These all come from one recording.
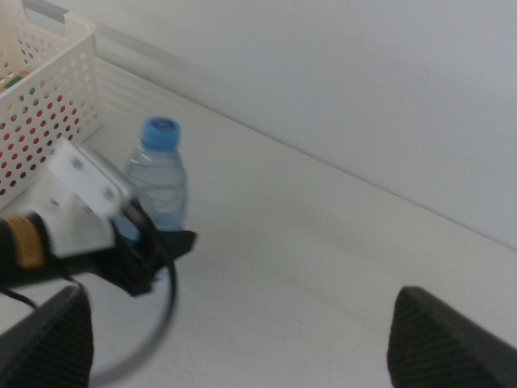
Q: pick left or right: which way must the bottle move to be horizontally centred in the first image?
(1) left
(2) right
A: (2) right
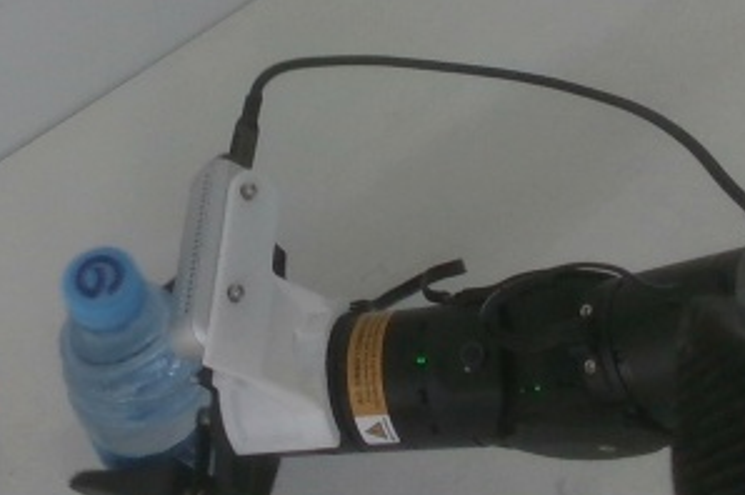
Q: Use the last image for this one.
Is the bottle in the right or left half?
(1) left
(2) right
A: (1) left
